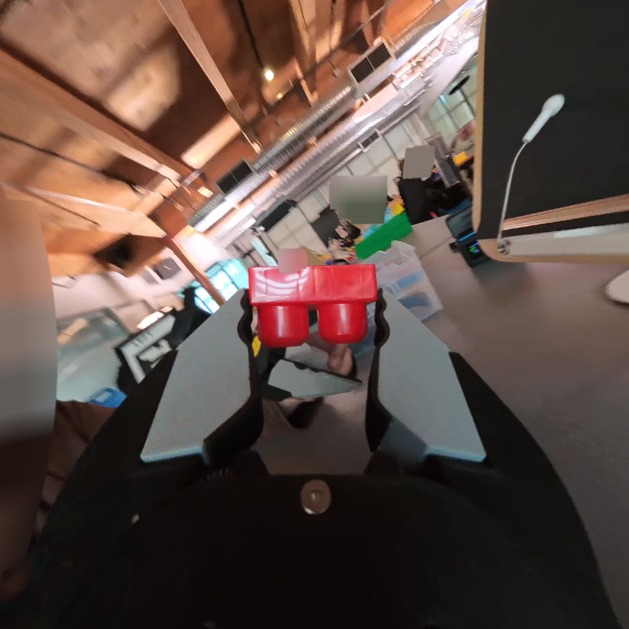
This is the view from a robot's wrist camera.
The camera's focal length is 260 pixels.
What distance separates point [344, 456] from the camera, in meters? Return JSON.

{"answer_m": 0.26}

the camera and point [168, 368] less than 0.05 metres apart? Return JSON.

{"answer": false}

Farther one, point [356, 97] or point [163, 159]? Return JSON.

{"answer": "point [356, 97]"}

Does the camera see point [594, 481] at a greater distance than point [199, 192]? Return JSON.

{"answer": false}

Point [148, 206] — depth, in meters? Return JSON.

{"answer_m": 4.55}

